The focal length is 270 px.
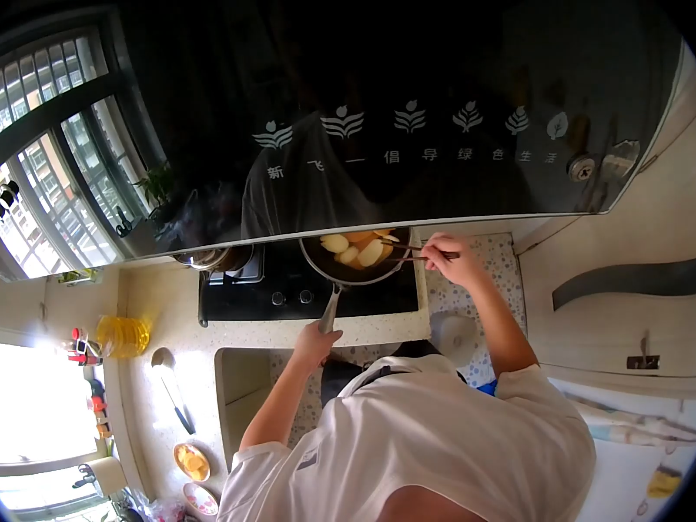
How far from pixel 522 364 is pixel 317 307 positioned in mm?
668

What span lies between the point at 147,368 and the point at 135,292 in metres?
0.34

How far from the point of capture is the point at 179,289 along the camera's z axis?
2.885 feet

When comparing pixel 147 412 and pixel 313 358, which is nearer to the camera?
pixel 313 358

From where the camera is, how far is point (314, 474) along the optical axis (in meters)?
0.24

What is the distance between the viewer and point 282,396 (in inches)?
18.52

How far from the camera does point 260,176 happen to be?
15.02 inches

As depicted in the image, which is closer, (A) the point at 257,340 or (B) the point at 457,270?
(B) the point at 457,270

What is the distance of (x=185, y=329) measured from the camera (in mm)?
860

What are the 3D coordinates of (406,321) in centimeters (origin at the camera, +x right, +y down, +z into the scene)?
(17.9, 18.5, 80.0)

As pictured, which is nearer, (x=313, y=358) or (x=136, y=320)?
(x=313, y=358)

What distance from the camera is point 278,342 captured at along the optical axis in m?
0.82

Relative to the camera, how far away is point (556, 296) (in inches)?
44.23

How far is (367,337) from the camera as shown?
0.80 meters

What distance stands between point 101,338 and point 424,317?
119.5 centimetres

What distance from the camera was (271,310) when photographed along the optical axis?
39.90 inches

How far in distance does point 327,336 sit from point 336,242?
25.9 centimetres

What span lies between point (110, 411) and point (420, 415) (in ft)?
4.14

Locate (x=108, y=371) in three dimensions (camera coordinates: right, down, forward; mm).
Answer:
(-1021, 490, 730)

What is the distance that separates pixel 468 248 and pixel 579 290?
1218mm

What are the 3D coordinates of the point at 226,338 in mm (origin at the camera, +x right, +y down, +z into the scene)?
(-412, 269, 830)
